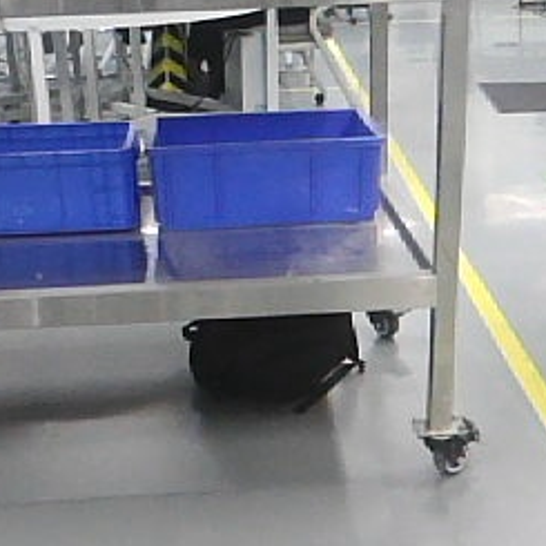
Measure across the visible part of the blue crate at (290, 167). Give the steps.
Real span ≈ 43.6 cm
Endpoints: (155, 173), (382, 164)
Span in the image = √((382 - 155)² + (173 - 164)²) = 227 px
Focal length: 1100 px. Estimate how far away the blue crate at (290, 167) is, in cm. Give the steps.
Distance = focal length · real span / span in the image = 1100 · 43.6 / 227 = 211.3 cm
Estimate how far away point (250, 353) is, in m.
2.227
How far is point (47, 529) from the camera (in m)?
1.858
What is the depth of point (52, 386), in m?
2.384
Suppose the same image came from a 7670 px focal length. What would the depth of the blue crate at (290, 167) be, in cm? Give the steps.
Distance = focal length · real span / span in the image = 7670 · 43.6 / 227 = 1473.2 cm
